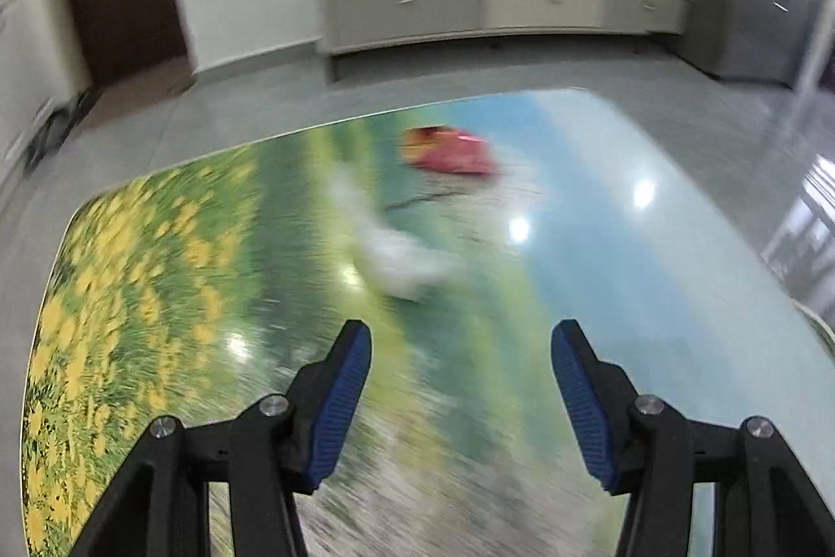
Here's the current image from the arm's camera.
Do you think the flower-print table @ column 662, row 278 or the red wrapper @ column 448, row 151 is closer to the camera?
Between the flower-print table @ column 662, row 278 and the red wrapper @ column 448, row 151, the one more in the foreground is the flower-print table.
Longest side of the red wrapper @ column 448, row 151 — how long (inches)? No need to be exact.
The estimate for the length of the red wrapper @ column 448, row 151 is 3 in.
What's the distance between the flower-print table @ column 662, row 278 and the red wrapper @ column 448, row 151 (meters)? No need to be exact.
The flower-print table @ column 662, row 278 and the red wrapper @ column 448, row 151 are 0.18 m apart.
